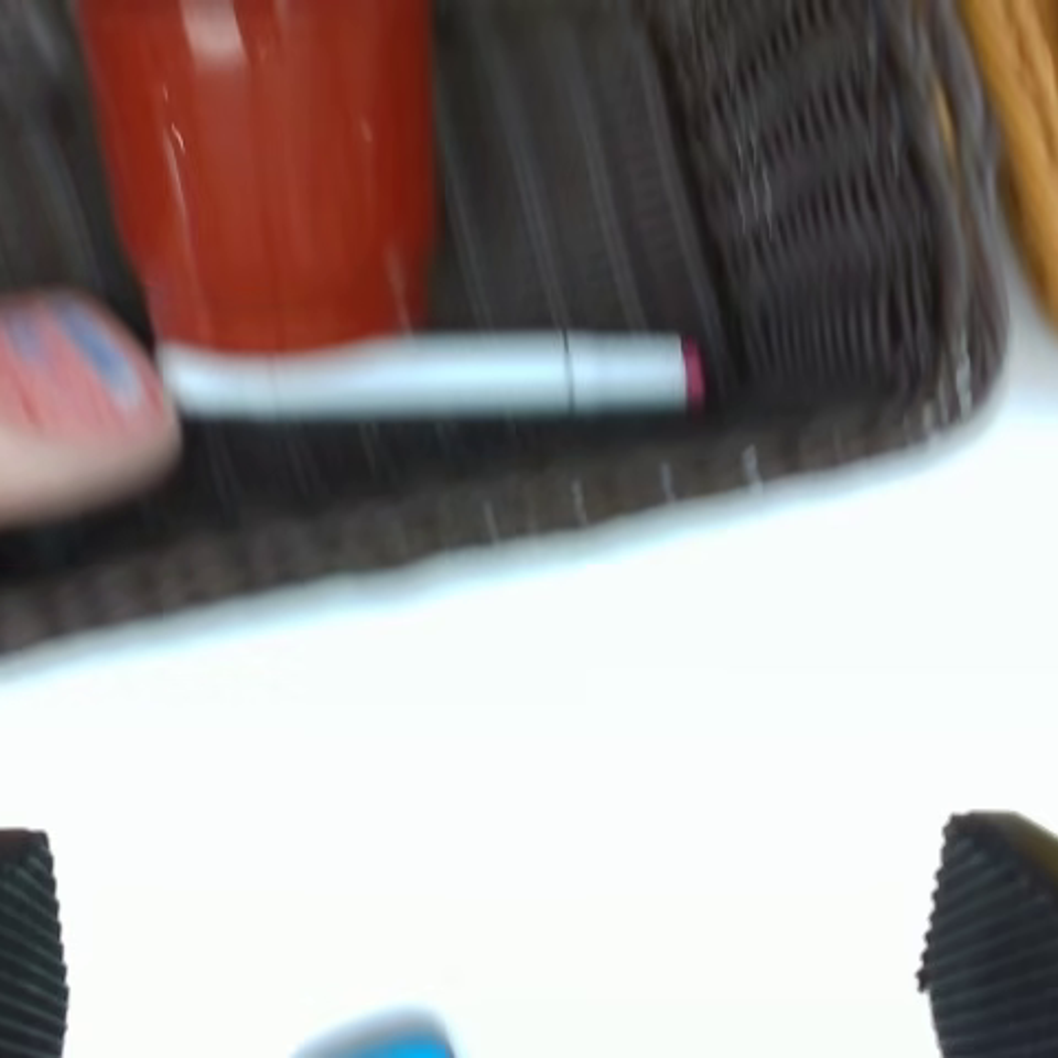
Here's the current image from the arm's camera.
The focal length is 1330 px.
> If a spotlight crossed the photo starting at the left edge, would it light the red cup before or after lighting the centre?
before
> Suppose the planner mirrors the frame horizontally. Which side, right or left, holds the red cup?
right
